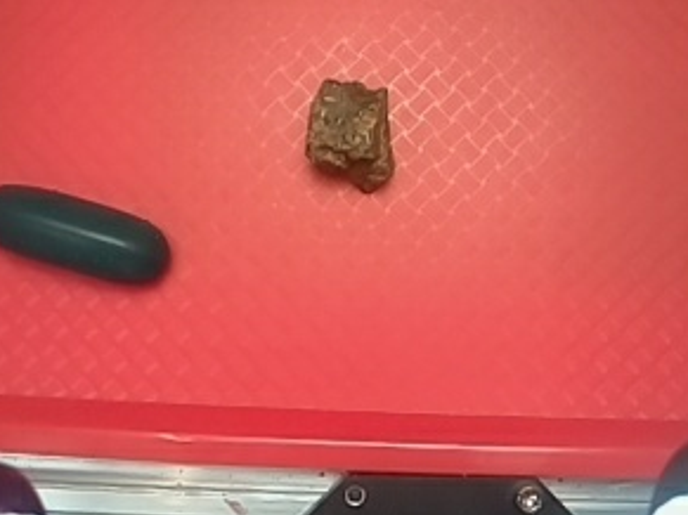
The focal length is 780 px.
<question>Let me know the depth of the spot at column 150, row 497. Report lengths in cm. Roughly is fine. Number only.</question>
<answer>30</answer>
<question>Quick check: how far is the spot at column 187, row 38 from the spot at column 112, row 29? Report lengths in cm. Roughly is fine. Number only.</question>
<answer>3</answer>
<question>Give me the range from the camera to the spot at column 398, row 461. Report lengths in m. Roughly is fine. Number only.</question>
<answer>0.28</answer>
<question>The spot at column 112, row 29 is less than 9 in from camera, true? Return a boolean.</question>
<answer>False</answer>
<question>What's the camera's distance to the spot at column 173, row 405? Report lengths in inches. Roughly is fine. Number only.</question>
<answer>12</answer>
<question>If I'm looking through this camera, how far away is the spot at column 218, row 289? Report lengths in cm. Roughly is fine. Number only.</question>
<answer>30</answer>
